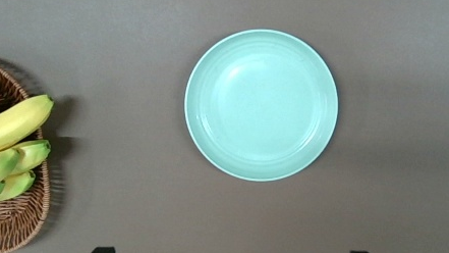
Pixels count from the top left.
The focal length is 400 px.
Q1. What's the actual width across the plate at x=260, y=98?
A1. Approx. 19.9 centimetres

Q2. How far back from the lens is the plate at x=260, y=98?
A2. Approx. 53.3 centimetres

